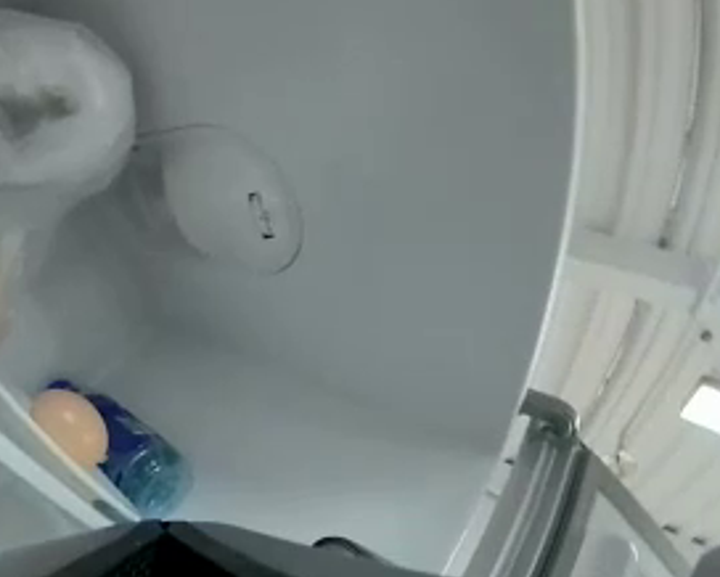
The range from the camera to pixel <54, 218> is 9 inches.
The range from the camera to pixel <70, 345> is 14 inches.
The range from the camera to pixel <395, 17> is 6 inches.
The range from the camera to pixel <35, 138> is 6 inches.
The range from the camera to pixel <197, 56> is 8 inches.
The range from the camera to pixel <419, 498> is 12 inches.
